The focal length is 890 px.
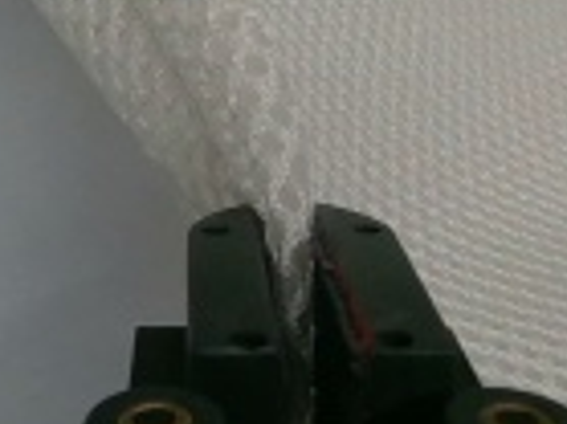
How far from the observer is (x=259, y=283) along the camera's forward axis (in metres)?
0.090

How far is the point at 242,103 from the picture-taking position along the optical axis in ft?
0.397

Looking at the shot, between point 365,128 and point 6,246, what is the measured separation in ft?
0.249

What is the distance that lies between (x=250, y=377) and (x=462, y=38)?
0.142 m

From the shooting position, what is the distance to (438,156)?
188mm

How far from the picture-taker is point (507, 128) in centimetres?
19.7

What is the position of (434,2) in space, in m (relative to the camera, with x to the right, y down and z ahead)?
(0.033, -0.047, 0.203)

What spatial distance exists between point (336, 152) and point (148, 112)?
0.170 feet

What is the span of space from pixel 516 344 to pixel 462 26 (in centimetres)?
7.5

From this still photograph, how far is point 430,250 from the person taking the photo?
6.93 inches

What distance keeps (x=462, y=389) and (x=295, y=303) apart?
0.033 m

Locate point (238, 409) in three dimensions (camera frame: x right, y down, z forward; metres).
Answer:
(-0.004, 0.018, 0.078)

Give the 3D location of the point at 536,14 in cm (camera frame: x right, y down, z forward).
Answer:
(5.8, -4.6, 21.4)

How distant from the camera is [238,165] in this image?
12.2 centimetres

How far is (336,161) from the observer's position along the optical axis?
17.8 centimetres

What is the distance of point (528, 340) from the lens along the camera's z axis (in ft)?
0.564

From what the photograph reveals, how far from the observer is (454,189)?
18.5cm
